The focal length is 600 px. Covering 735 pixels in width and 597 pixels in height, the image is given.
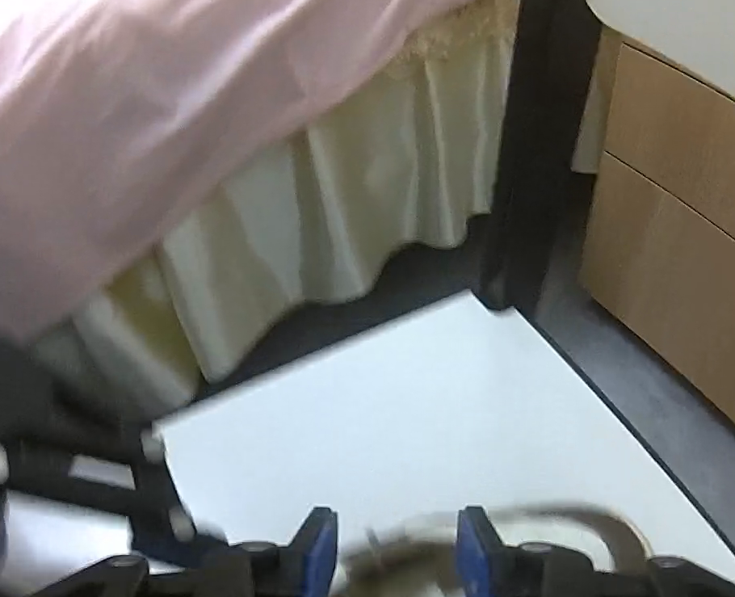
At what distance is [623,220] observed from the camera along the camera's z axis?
2.277 feet

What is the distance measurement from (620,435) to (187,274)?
41.8 cm

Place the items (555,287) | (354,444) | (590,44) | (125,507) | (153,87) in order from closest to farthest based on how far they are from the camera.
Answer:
(125,507), (590,44), (354,444), (153,87), (555,287)

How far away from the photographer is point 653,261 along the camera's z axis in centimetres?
67.7

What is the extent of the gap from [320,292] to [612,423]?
436mm

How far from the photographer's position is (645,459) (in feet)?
0.918

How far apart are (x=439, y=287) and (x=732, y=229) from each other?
1.134 feet

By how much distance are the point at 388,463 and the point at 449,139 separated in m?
0.466

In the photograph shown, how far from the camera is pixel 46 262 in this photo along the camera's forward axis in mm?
464

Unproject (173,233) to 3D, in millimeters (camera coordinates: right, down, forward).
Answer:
(-177, -63, 530)

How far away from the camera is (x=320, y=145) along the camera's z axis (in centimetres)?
57.0

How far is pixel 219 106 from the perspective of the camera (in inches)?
18.92

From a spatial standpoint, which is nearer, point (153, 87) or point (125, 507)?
point (125, 507)

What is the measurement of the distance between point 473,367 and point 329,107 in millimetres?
312

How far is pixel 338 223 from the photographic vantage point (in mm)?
634

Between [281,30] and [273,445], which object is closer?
[273,445]

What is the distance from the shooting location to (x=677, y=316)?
682 millimetres

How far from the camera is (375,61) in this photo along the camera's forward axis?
0.528m

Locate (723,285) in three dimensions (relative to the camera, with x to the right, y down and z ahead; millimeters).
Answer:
(396, -25, 592)

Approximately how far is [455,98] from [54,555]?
0.581m

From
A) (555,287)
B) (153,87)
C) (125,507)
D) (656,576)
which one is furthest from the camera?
(555,287)

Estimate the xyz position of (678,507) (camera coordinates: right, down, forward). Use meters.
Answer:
(0.156, 0.101, 0.259)

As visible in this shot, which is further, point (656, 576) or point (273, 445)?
point (273, 445)
